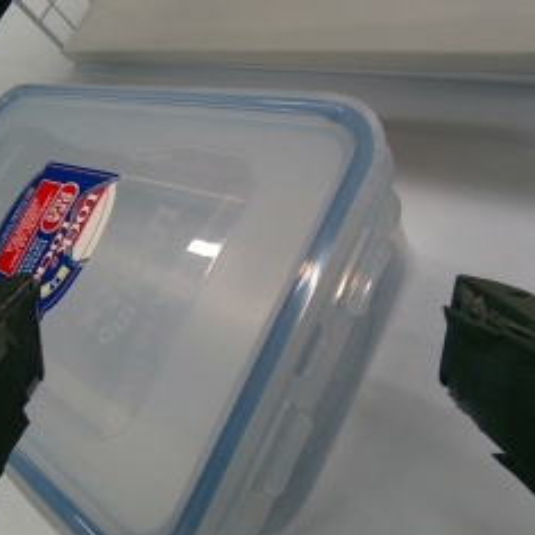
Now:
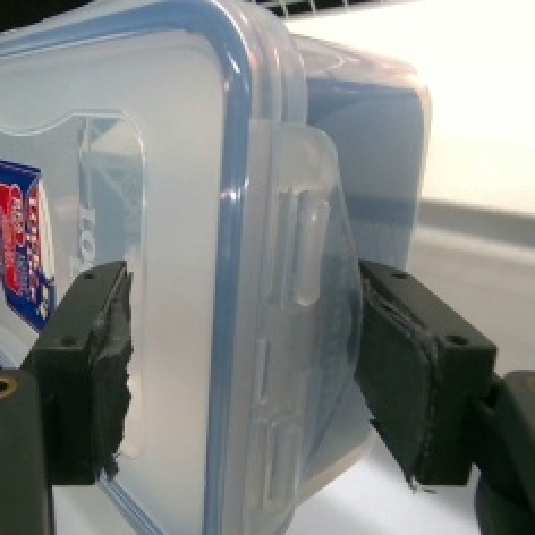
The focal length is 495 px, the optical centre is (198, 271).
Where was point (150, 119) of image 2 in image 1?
moved
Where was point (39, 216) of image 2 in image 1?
moved
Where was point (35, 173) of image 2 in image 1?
moved
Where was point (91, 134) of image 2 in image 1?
moved
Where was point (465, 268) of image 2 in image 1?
out of view
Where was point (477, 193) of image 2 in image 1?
out of view
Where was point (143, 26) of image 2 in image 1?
moved
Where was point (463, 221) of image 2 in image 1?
out of view
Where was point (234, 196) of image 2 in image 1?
moved
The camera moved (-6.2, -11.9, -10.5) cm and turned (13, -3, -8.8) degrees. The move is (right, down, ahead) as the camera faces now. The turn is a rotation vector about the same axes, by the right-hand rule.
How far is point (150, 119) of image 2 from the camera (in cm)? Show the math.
In image 1: it moved, so can't triangulate
Estimated depth ~ 9.2 cm
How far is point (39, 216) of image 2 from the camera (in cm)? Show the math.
In image 1: it moved, so can't triangulate
Estimated depth ~ 17.9 cm
